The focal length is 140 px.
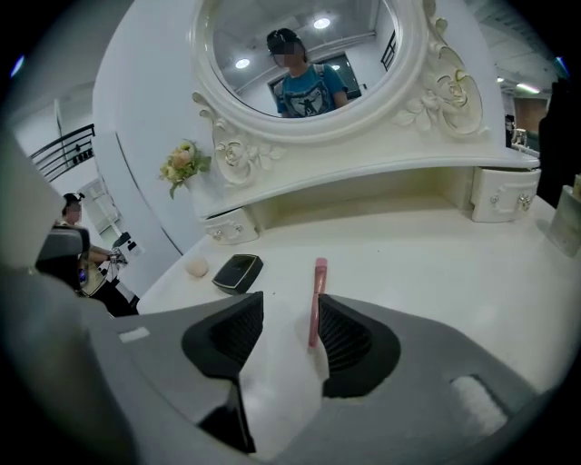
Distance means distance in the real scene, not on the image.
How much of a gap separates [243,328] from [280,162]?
1.048 feet

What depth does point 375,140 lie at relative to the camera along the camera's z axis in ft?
0.687

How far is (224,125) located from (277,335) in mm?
431

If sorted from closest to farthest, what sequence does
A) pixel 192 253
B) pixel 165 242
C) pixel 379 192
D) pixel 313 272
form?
pixel 313 272
pixel 379 192
pixel 192 253
pixel 165 242

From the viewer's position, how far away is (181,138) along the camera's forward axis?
15.36 inches

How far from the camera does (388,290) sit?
110mm

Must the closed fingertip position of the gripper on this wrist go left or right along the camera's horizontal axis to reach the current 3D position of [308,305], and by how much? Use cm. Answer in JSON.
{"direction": "right", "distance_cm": 2.6}

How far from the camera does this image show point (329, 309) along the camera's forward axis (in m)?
0.087

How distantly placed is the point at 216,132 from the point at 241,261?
1.147ft

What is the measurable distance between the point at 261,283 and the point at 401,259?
0.177 meters

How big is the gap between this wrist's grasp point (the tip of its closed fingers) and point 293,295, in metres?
0.048

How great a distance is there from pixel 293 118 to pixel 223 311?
32.3cm

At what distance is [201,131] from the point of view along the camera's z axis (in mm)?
350

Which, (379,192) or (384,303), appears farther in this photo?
(379,192)

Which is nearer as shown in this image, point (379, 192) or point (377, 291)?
point (377, 291)

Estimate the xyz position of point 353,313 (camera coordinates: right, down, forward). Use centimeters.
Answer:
(3.8, 5.1, 7.0)

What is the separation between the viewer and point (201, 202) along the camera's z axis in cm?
39.3

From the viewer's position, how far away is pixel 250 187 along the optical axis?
0.375 m

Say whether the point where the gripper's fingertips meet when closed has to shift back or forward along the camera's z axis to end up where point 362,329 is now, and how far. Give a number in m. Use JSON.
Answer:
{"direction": "back", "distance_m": 0.050}

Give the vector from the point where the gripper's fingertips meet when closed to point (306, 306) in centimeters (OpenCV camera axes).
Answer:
(2.4, 2.7, 2.5)

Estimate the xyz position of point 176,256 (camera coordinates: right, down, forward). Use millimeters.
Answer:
(-1130, 273, 1129)

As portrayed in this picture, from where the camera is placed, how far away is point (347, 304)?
0.084m

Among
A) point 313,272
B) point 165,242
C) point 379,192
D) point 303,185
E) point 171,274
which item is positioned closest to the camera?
point 313,272

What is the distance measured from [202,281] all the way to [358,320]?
265 mm

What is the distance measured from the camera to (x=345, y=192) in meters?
0.291

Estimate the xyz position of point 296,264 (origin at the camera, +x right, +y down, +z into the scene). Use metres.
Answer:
(0.009, 0.050, 0.189)

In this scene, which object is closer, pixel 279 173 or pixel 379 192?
pixel 379 192
